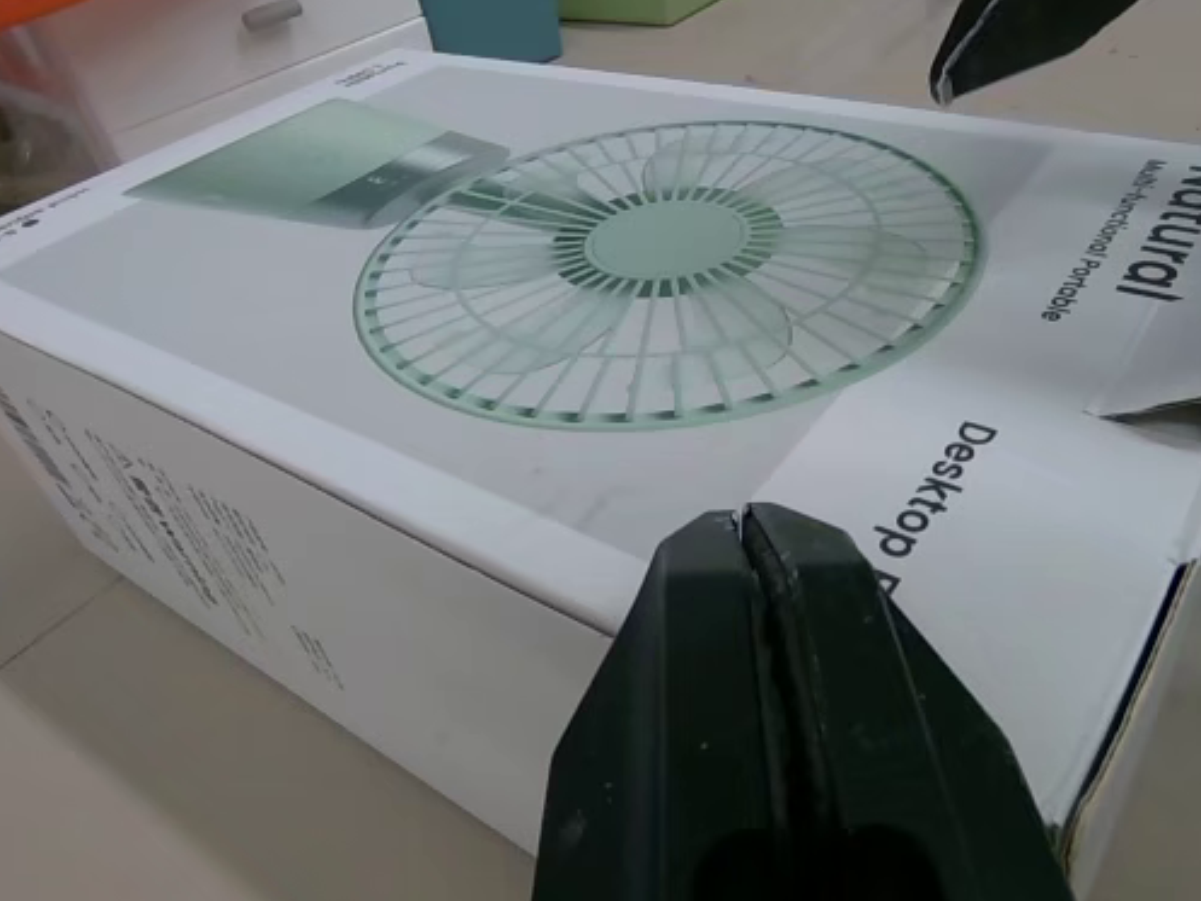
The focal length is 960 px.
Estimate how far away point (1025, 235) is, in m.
0.150
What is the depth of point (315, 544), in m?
0.142
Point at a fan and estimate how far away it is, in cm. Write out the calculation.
Location: (685, 274)
Edges: (355, 314), (976, 237)
Span in the image = √((976 - 355)² + (314 - 237)²) = 626 px
Real span ≈ 9.9 cm
Distance = focal length · real span / span in the image = 960 · 9.9 / 626 = 15.2 cm
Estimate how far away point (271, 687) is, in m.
0.200
